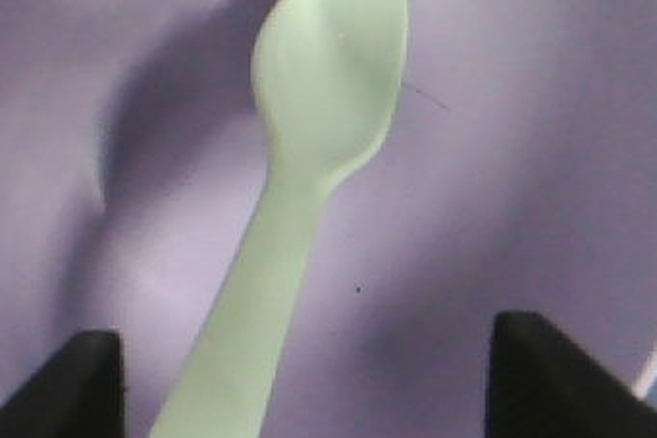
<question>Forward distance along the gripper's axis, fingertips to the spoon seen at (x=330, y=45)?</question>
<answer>8.5 centimetres ahead.</answer>
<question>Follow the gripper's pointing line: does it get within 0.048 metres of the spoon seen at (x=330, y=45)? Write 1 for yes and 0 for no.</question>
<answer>1</answer>
